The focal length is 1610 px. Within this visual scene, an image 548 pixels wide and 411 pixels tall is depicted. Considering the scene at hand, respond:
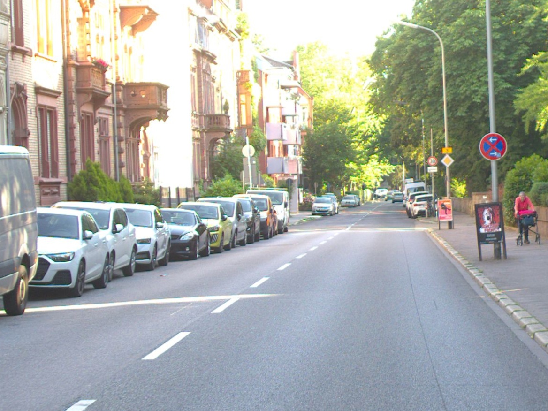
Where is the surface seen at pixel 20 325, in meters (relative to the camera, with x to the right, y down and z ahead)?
(-3.29, 1.55, 20.94)

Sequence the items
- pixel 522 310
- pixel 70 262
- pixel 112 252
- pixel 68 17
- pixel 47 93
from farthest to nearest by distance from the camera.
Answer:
pixel 68 17, pixel 47 93, pixel 112 252, pixel 70 262, pixel 522 310

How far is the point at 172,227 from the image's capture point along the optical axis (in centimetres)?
3754

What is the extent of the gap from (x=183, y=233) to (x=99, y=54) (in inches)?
624

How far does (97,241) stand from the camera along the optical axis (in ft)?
88.2

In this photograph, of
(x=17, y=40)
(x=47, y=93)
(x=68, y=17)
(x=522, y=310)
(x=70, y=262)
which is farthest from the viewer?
(x=68, y=17)

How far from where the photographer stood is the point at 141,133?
206 feet

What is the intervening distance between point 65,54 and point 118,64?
380 cm

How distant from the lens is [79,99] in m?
52.4

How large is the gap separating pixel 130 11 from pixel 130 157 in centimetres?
558

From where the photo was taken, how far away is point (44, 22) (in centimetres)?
4812

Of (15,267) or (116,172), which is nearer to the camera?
(15,267)

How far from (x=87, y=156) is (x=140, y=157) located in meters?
10.0

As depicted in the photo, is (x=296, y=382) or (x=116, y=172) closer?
(x=296, y=382)

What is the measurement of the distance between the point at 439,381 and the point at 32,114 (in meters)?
35.0

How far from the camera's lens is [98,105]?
2130 inches

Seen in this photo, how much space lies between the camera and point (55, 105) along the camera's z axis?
4937 cm

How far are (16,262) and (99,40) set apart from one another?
35.6m

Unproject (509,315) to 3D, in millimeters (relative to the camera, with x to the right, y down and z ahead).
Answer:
(2922, 1360, 19883)

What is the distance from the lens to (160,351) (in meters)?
16.0

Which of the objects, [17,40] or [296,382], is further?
[17,40]

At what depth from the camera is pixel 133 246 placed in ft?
105

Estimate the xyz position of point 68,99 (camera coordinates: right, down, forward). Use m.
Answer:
(-6.45, -3.30, 50.75)
